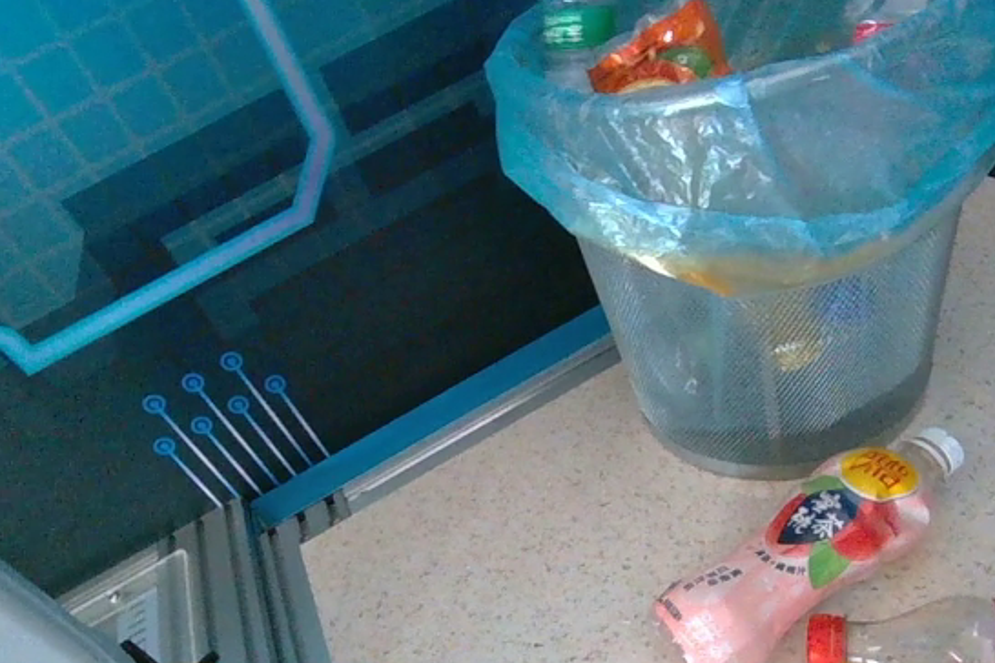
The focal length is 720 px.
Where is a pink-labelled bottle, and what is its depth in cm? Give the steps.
Pixel: (857, 514)
Edge pixels: (783, 505), (847, 585)
Apparent size = sqrt((847 - 783)^2 + (585 - 505)^2) = 102 px
Real size: about 5.4 cm
Depth = focal length * real size / apparent size = 720 * 5.4 / 102 = 38.1 cm
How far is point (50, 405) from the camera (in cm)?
56.4
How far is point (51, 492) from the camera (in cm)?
60.5
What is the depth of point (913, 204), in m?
0.331
